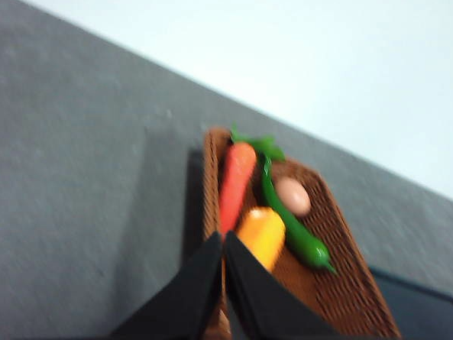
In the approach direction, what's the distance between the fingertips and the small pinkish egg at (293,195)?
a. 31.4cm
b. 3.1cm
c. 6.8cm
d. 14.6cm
a
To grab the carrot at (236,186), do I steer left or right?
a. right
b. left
a
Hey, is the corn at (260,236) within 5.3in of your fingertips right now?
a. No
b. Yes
a
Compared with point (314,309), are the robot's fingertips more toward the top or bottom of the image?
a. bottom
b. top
b
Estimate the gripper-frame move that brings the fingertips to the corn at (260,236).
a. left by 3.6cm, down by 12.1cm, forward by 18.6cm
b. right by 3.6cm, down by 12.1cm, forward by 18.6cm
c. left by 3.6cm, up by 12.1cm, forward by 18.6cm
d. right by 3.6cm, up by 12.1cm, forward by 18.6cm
b
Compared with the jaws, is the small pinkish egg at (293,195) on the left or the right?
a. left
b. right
b
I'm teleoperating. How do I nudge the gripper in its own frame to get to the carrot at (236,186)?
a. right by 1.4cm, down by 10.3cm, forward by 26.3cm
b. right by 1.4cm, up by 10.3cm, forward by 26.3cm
a
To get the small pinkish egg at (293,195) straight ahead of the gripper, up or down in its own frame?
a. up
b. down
b
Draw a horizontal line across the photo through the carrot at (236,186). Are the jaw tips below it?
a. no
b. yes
b
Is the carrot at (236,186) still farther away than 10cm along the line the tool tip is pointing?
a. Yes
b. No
a
